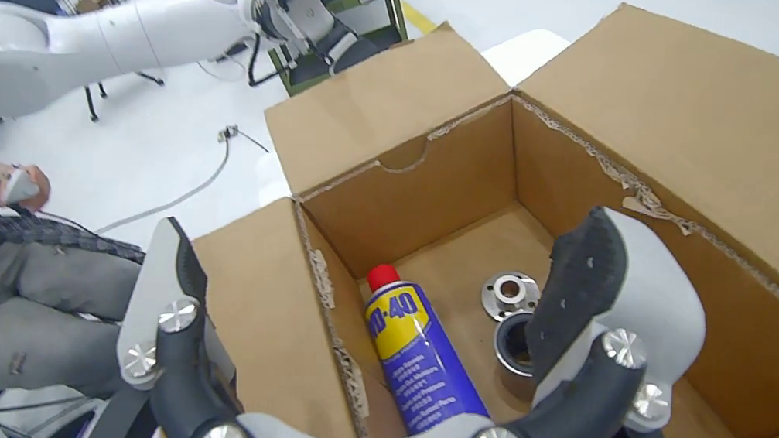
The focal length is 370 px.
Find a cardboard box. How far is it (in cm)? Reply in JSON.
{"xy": [412, 159], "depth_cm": 35.5}
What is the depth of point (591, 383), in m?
0.063
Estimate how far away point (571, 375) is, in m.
0.068
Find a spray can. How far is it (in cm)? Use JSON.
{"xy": [430, 384], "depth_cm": 28.4}
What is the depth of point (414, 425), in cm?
27.4
